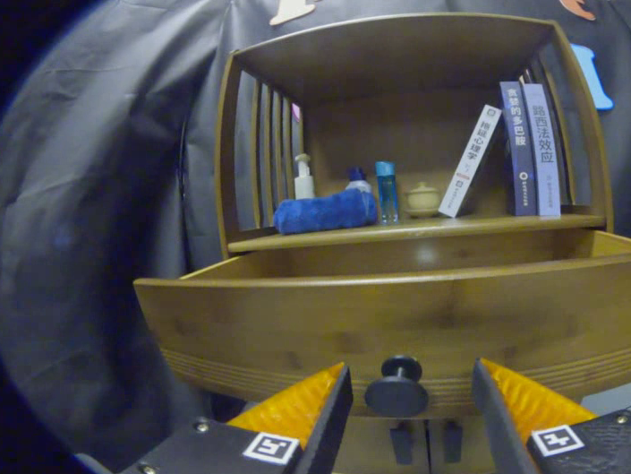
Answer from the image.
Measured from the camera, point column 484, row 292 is 5.8 inches away.
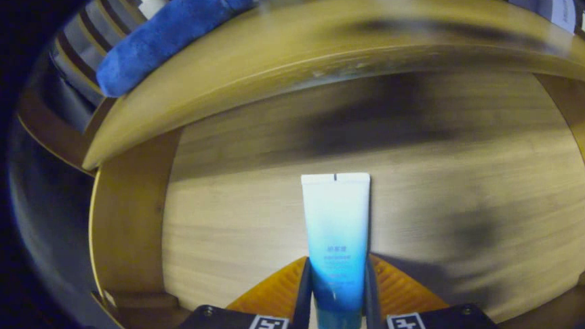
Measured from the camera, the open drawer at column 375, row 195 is 6.3 inches away.
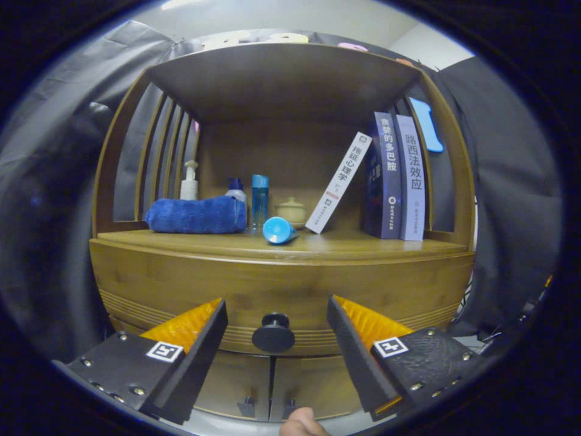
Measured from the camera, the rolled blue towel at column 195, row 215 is 12.1 inches away.
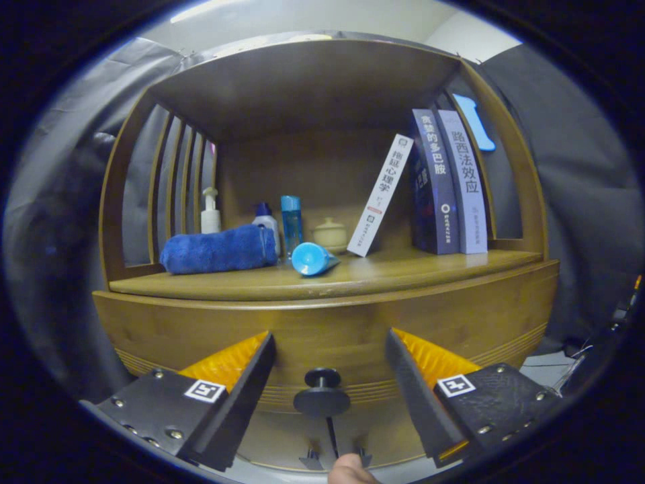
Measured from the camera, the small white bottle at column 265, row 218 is 19.6 inches away.
